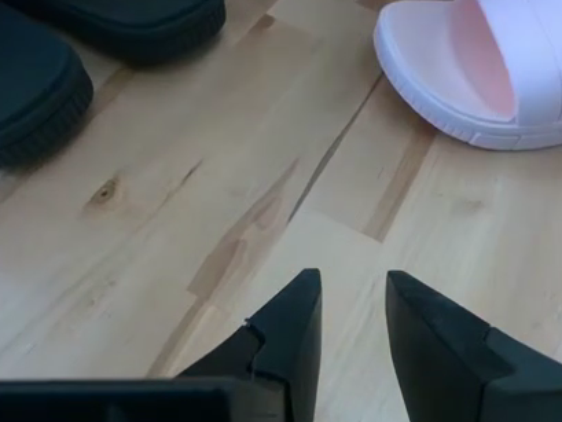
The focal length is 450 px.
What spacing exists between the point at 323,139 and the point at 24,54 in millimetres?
163

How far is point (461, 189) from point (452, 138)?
0.035 m

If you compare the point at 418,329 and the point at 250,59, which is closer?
the point at 418,329

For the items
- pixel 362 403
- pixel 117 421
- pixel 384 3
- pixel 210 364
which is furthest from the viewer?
pixel 384 3

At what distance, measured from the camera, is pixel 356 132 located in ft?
0.875

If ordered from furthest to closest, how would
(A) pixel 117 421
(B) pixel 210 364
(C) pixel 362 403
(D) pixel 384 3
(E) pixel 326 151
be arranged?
(D) pixel 384 3
(E) pixel 326 151
(C) pixel 362 403
(B) pixel 210 364
(A) pixel 117 421

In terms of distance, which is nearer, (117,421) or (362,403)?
(117,421)

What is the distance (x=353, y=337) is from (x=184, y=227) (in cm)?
9.8

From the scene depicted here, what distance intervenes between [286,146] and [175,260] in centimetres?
9.1

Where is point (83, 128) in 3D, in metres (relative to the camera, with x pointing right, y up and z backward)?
(-0.109, 0.046, -0.254)

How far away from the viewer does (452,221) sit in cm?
23.7

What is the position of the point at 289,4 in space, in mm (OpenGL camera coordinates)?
(7, 153, -329)

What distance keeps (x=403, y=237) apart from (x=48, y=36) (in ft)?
0.702

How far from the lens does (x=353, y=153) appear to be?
0.846 feet

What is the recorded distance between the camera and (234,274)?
21.6cm

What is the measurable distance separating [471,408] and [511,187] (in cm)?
21.8

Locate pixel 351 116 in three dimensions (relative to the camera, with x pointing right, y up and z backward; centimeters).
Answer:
(4.4, 5.9, -27.4)

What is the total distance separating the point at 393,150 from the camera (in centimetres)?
26.0

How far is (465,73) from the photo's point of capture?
0.250m

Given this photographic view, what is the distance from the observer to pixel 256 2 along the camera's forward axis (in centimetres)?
32.8

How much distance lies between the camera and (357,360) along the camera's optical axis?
0.199 meters

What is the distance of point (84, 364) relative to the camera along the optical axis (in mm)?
194

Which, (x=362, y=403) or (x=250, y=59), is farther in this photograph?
(x=250, y=59)
